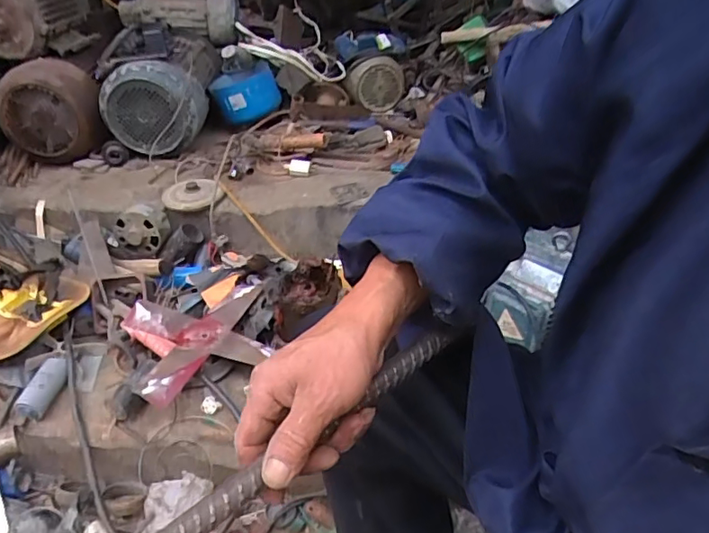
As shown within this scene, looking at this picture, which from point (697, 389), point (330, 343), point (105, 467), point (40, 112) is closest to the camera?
point (697, 389)

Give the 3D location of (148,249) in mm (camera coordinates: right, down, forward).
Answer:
(-501, -41, 1342)

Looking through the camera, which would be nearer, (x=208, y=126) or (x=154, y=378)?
(x=154, y=378)

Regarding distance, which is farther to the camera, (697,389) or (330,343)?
(330,343)

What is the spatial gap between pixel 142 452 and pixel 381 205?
2.472ft

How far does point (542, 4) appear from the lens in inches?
66.82

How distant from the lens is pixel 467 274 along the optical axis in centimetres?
42.6

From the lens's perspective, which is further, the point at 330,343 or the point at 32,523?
the point at 32,523

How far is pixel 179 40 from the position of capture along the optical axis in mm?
1755

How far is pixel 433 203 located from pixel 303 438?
20.2 centimetres

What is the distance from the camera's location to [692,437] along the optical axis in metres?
0.237

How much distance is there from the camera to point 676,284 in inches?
9.91

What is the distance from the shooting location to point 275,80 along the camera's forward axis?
1670mm

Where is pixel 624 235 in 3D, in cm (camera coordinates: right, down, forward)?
(14.2, -1.6, 28.9)

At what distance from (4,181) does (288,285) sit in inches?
40.21

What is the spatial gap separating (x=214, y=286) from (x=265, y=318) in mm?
155

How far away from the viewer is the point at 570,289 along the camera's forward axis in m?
0.331

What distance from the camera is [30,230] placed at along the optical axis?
1387 millimetres

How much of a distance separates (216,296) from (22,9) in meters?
1.136

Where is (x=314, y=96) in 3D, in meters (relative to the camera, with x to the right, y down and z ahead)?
(-0.122, -0.518, 1.682)

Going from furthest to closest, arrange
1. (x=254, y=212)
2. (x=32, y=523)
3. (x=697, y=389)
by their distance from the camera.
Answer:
(x=254, y=212) → (x=32, y=523) → (x=697, y=389)

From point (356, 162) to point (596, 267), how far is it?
1198 mm

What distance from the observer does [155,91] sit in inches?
57.74
